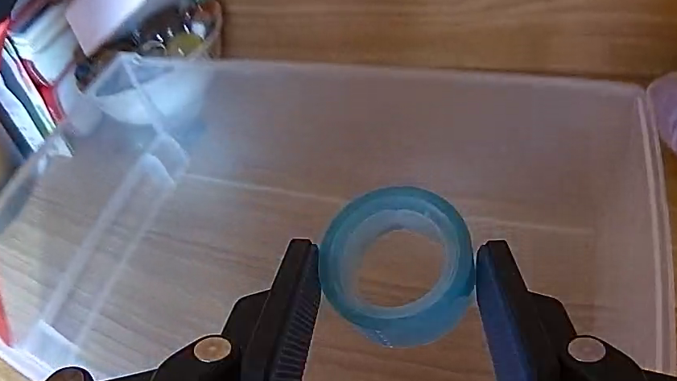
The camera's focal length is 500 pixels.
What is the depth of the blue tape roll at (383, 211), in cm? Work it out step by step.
Actual span ≈ 4.1 cm
Edge pixels: (396, 187), (396, 346)
Span in the image = 346 − 187 = 159 px
Distance = focal length × actual span / span in the image = 500 × 4.1 / 159 = 12.9 cm
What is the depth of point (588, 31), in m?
0.278
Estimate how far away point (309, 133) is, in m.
0.234
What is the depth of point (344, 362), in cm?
18.6
